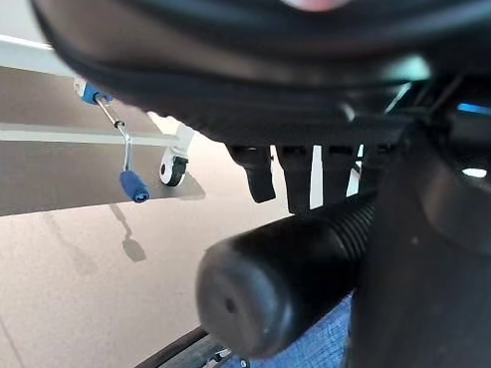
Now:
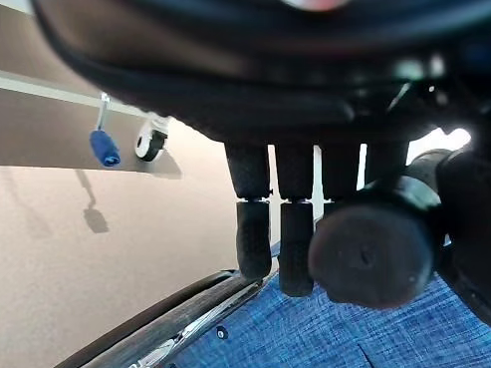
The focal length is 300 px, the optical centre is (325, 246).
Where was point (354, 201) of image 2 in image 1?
moved
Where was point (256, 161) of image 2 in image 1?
on the gripper
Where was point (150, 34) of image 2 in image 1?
on the gripper
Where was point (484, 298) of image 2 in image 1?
on the gripper
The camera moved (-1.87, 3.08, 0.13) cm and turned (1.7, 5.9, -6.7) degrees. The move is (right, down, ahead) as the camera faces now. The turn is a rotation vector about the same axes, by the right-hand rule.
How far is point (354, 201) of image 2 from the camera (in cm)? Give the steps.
In image 1: it moved, so can't triangulate
Estimated depth ≈ 7.2 cm
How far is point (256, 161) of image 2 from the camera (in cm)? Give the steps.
In image 1: it moves with the camera, so can't triangulate
Estimated depth ≈ 10.3 cm
